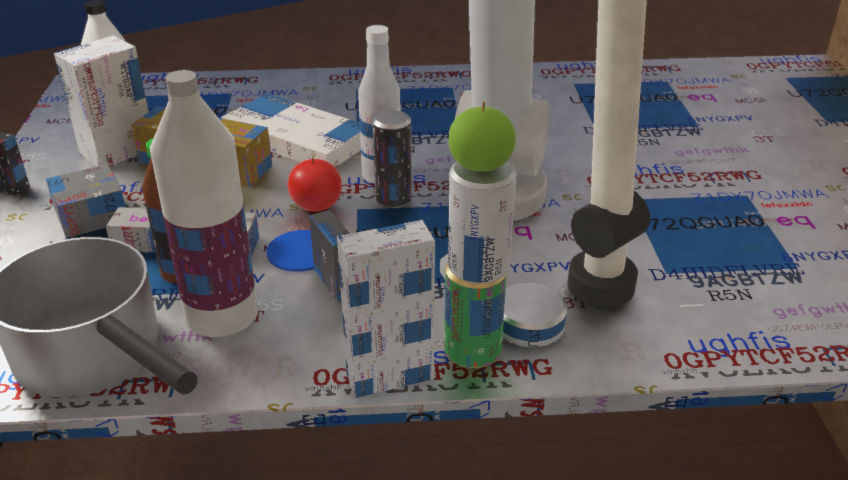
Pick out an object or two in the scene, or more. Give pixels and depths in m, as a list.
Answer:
- coaster (292,251): 1.156 m

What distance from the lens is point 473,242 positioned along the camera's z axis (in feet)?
2.862

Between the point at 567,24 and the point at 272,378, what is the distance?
9.630 ft

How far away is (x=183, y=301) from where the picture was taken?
3.314ft

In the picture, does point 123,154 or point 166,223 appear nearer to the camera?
point 166,223

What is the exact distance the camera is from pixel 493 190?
2.746 feet

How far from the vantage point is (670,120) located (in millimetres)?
1476

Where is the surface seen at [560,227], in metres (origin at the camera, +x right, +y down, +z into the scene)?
(0.190, -0.017, 1.210)

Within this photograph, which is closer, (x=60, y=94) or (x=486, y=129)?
(x=486, y=129)

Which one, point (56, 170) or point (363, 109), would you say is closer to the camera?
point (363, 109)

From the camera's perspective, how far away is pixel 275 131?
1374 millimetres

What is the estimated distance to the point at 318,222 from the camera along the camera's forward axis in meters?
1.066

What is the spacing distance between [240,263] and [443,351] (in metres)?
0.253

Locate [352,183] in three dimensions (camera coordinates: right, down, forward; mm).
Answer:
(-108, -85, 1306)

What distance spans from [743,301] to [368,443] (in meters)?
0.897

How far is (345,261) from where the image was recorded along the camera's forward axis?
0.842 m

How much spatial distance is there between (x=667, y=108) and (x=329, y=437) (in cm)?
91.0

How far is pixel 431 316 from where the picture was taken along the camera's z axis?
2.984ft
